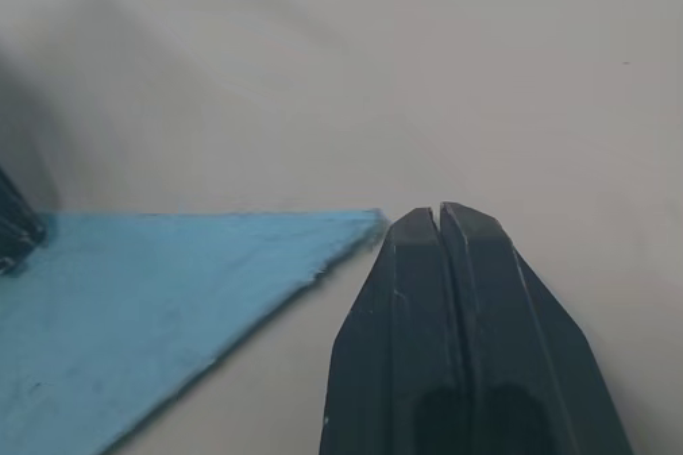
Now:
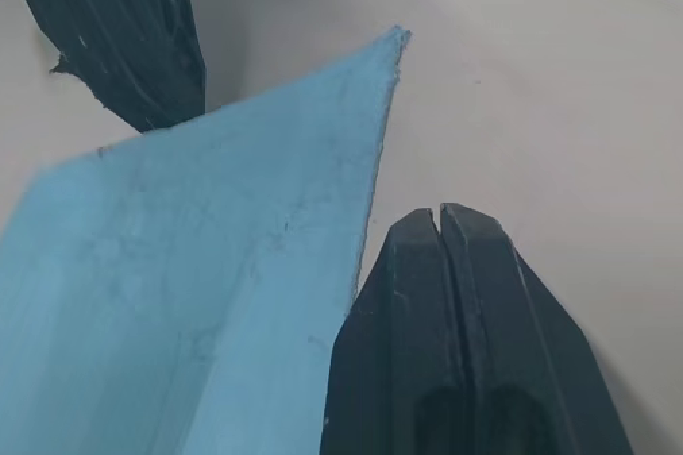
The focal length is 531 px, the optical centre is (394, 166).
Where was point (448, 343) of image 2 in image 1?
on the gripper
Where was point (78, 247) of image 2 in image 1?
out of view
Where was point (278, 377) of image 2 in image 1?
out of view
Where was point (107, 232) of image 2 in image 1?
out of view
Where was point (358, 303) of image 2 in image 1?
on the gripper
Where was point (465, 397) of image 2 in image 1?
on the gripper
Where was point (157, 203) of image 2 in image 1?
out of view
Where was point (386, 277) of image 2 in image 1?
on the gripper
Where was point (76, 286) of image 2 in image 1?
out of view
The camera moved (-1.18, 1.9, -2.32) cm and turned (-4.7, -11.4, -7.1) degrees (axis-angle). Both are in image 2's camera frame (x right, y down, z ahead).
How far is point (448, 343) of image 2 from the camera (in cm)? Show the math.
In image 1: it moves with the camera, so can't triangulate
Depth by eye ≈ 6.2 cm
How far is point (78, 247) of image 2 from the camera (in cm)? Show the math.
In image 1: out of view, so can't triangulate
Depth by eye ≈ 13.3 cm
